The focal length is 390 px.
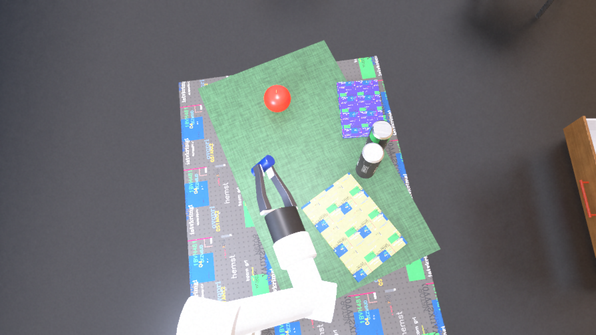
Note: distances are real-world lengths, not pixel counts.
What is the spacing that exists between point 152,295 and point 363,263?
1184mm

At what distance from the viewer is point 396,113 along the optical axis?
205.7 cm

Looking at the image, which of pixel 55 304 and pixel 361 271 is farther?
pixel 55 304

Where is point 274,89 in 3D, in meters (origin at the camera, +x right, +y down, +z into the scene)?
(-0.065, -0.215, 1.083)

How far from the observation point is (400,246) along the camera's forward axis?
0.999 meters

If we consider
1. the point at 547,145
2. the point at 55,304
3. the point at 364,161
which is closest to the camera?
the point at 364,161

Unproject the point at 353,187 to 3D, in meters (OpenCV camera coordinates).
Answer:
(0.148, 0.054, 1.051)

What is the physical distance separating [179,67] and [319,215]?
149.2 centimetres

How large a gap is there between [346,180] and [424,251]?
26.7 cm

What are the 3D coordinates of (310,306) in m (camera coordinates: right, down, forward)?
(0.022, 0.243, 0.689)

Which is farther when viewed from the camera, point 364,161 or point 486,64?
point 486,64

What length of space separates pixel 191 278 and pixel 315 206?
14.31 inches

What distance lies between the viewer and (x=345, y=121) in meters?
1.114

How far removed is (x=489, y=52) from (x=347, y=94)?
1439mm

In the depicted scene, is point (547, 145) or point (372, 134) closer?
point (372, 134)

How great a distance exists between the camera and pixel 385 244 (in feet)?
3.286

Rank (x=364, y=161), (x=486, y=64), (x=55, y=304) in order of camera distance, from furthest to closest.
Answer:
(x=486, y=64) → (x=55, y=304) → (x=364, y=161)

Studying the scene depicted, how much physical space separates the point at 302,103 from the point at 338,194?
11.53 inches

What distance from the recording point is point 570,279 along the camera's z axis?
5.843 ft

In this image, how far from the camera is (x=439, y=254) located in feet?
5.975

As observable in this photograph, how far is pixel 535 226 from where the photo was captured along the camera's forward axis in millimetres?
1860

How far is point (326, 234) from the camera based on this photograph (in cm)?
101.1

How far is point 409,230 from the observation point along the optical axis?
1023 millimetres
